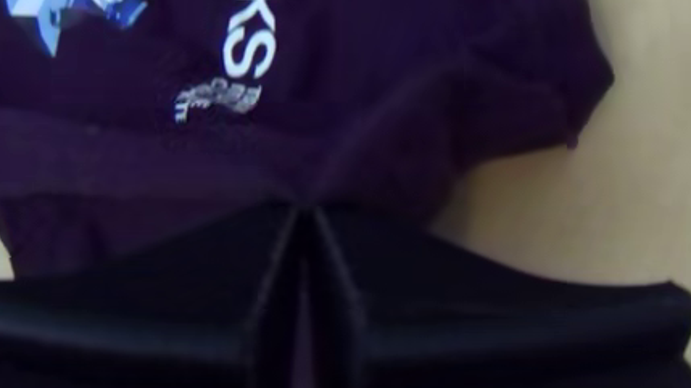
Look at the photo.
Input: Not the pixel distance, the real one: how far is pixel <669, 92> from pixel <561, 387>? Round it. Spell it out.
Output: Seventeen centimetres.
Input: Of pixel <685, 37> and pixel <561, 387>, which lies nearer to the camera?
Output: Pixel <561, 387>.
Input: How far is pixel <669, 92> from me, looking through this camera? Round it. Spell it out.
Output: Eighteen centimetres.
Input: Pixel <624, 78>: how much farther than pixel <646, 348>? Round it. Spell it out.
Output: Fourteen centimetres.
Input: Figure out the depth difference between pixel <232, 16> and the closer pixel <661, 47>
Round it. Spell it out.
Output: Five centimetres.
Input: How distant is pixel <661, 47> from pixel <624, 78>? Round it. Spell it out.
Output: Two centimetres.
